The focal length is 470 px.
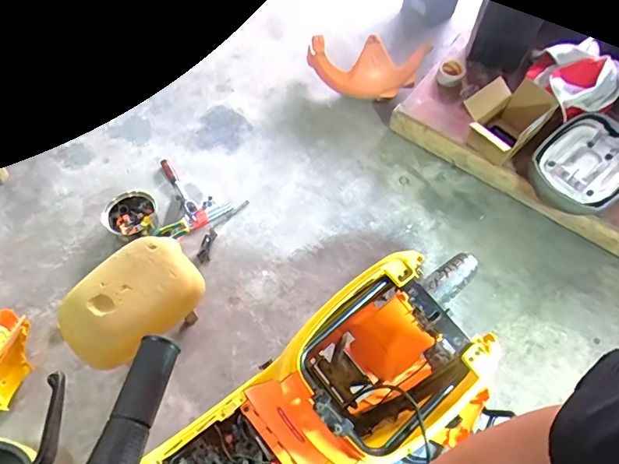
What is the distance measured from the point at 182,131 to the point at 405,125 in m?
0.81

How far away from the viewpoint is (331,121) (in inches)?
69.40

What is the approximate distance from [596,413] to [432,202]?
4.514ft

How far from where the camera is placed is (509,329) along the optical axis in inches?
57.79

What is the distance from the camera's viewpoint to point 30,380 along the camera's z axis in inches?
49.98

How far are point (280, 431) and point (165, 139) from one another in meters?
1.15

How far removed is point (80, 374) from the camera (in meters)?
1.28

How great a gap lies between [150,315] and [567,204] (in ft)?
4.28

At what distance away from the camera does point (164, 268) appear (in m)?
1.16

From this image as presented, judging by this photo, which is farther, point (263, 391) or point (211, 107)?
point (211, 107)

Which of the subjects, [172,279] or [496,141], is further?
[496,141]

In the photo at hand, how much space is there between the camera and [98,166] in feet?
5.35

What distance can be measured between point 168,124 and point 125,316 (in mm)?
878

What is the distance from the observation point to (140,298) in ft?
3.65

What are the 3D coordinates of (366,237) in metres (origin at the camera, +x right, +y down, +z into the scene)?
(0.190, 0.017, 1.556)

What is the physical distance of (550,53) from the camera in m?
1.49

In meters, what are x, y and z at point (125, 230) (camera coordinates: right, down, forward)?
(-0.582, -0.006, 1.480)

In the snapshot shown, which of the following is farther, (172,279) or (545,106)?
(545,106)

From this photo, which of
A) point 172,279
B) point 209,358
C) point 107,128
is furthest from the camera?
point 107,128

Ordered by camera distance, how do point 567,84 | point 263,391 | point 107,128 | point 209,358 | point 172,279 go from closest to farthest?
point 263,391, point 172,279, point 209,358, point 567,84, point 107,128

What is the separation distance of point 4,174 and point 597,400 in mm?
1797

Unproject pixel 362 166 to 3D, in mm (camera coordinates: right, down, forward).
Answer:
(187, -234, 1668)

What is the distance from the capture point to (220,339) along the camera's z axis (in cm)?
137.5
